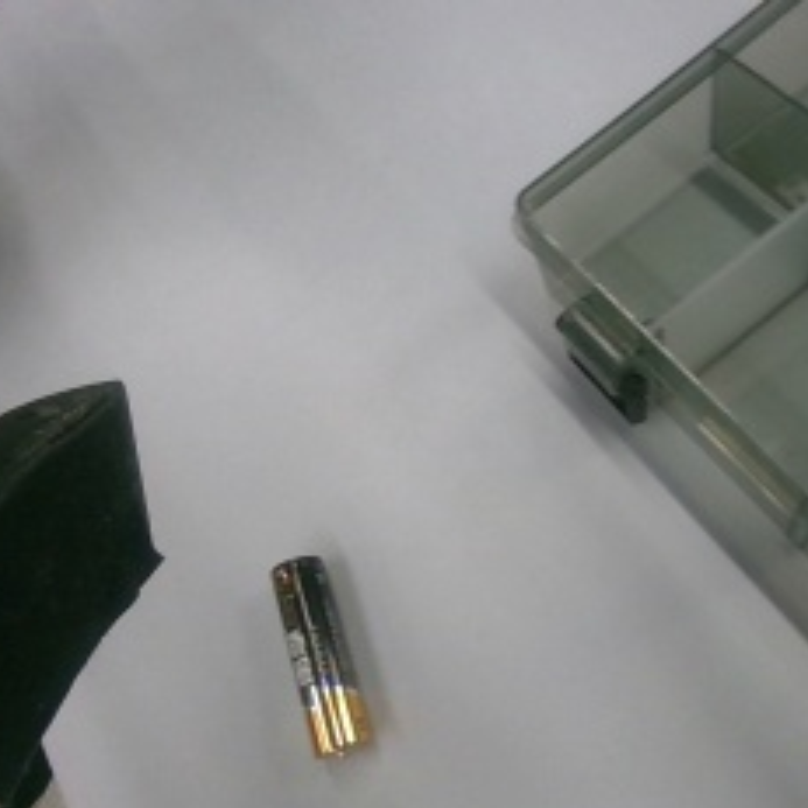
[request] How wide is the battery, for grasping purposes?
[reply] I'd say 1.3 cm.
[request] Before I go further, how long is the battery?
[reply] Around 4.7 cm, longest side.
